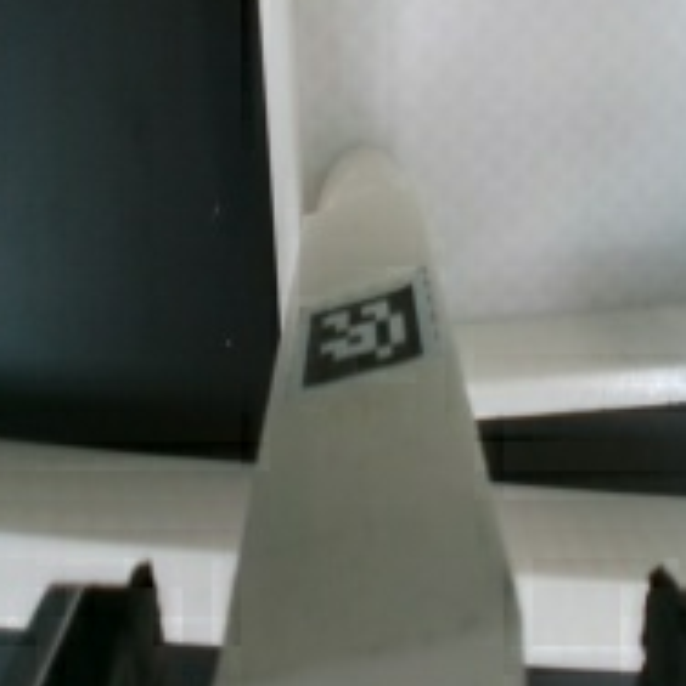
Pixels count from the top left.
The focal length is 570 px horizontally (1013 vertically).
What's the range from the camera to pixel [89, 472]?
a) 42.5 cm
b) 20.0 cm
b)
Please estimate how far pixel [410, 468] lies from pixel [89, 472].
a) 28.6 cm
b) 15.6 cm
b)
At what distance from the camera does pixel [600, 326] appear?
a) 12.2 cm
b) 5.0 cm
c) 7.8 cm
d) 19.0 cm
d)
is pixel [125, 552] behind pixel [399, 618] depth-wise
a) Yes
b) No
a)
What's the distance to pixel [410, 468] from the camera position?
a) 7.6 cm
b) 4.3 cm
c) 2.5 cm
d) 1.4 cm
a)
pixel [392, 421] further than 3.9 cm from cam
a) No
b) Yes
b)
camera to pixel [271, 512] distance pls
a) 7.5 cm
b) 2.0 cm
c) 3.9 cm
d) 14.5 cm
a)
